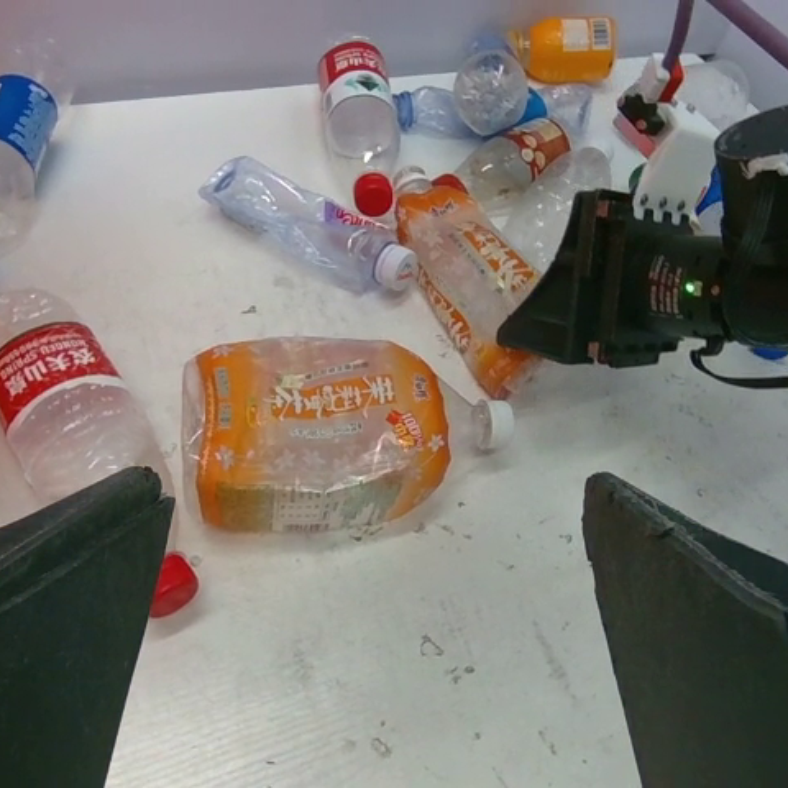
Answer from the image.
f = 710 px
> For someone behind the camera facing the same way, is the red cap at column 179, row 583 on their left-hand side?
yes
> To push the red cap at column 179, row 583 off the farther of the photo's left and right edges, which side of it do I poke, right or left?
left
